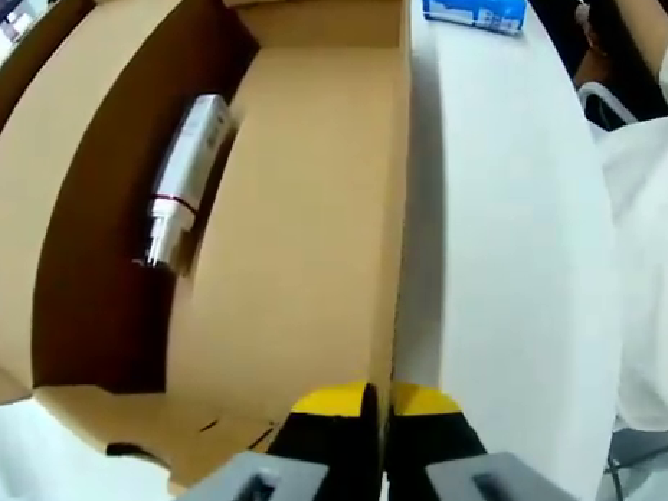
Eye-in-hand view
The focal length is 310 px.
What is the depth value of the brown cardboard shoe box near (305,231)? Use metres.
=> 0.176
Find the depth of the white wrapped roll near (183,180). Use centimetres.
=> 16.1
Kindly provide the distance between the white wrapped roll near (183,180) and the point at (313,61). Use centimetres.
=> 14.7
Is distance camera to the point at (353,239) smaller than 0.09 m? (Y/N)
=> N.
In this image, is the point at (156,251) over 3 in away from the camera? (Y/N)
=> Y.
